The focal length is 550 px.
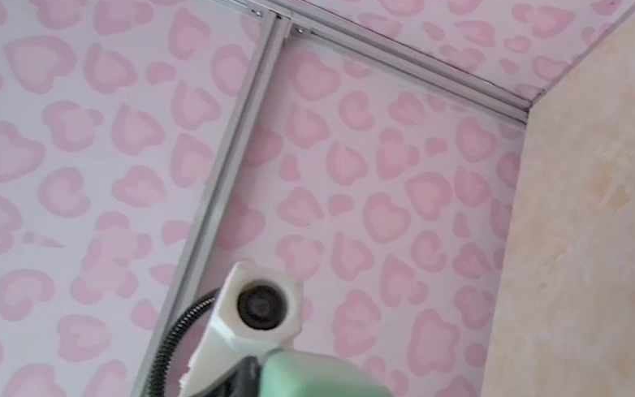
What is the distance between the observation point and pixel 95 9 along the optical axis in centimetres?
84.0

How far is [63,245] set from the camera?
0.765 meters

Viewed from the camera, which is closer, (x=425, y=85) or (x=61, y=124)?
(x=61, y=124)

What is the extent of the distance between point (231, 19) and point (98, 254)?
0.347m

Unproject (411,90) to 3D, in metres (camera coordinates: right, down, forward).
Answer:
(0.152, -0.159, 0.863)

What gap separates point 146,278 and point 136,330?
0.199ft

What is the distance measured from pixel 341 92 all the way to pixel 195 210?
259 millimetres

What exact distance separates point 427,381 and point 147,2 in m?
0.625

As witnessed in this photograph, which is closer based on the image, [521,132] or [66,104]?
[66,104]

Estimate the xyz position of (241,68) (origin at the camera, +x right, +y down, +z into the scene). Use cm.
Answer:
(-9.5, -17.0, 83.9)

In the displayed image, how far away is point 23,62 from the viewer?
0.816m

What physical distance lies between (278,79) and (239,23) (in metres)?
0.092

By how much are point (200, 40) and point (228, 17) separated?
0.052m

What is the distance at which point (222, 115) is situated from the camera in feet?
2.689

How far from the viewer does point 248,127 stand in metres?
0.797

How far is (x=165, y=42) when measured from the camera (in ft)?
2.755

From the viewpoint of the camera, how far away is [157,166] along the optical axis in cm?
79.8

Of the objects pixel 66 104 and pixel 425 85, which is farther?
pixel 425 85

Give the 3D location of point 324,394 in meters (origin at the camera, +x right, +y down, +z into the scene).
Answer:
(0.002, 0.039, 0.118)

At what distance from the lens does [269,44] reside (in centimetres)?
82.7

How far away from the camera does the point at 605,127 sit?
546 millimetres
